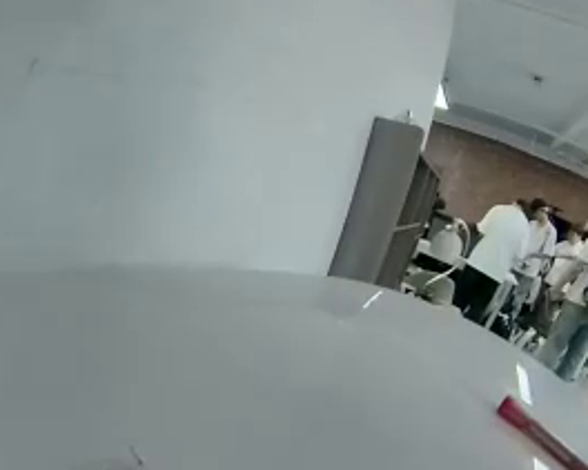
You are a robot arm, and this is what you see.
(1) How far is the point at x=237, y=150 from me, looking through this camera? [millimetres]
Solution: In this image, the depth of the point at x=237, y=150 is roughly 466 mm.
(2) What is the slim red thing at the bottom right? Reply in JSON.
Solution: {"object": "red pen or marker"}
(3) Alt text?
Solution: A tilted view across a shiny white surface, with a grey cabinet-like object and a group of people in the background.
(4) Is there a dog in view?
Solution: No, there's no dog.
